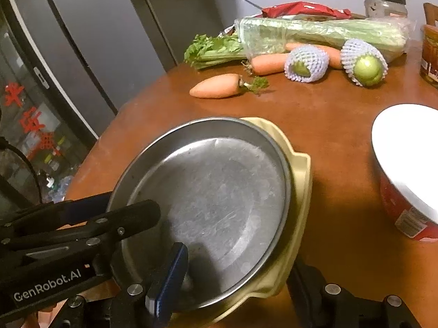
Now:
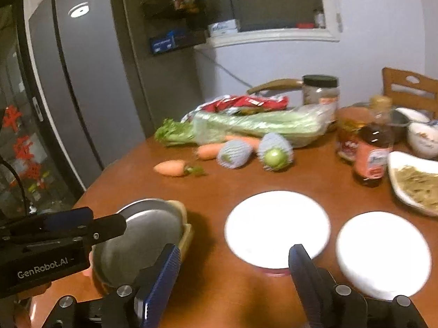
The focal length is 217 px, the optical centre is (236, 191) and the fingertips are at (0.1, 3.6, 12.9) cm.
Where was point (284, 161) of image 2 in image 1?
[380, 73]
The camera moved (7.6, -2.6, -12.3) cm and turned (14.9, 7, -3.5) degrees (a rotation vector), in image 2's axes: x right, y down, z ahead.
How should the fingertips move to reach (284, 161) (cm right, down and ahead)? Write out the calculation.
Match in image 1: (380, 73)
Lens distortion: too large to triangulate
Depth by eye ≈ 36.9 cm
Right of the camera ≈ 8.4 cm
Down from the camera ≈ -5.3 cm
From the fingertips = (right, down, depth) - fingertips = (8.4, -5.3, 36.9) - (0.1, 3.6, 12.9) = (8.3, -8.9, 24.0) cm
Between the fingers? no
